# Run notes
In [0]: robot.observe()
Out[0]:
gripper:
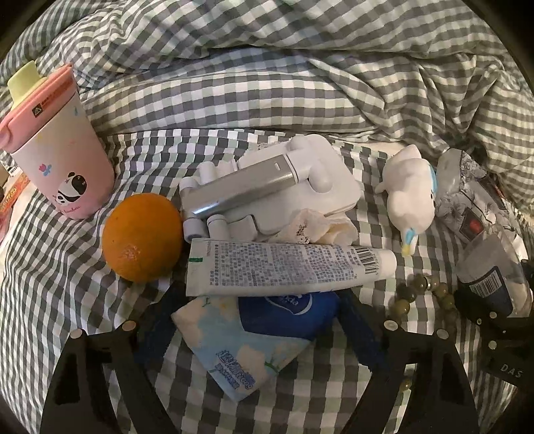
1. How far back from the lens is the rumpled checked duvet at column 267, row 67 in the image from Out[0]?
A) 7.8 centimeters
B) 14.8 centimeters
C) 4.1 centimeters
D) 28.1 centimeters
B) 14.8 centimeters
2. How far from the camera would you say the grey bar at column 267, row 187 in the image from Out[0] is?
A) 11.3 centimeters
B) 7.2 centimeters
A) 11.3 centimeters
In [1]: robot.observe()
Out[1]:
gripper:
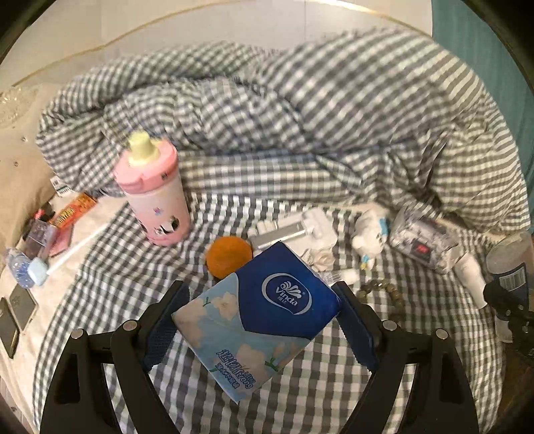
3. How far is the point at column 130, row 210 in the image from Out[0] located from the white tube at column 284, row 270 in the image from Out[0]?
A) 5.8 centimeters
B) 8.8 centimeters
B) 8.8 centimeters
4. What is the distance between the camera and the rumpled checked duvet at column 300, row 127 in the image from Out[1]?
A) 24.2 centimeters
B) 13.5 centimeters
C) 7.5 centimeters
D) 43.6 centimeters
A) 24.2 centimeters
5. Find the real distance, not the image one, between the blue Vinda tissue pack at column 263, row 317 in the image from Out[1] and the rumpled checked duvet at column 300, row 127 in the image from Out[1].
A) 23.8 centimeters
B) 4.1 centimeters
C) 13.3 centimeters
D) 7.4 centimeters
A) 23.8 centimeters
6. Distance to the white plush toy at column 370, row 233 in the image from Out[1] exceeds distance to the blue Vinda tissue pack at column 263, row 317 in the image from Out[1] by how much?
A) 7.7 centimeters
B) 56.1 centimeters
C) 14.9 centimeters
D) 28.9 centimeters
C) 14.9 centimeters
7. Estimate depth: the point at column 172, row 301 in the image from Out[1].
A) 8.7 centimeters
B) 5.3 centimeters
A) 8.7 centimeters
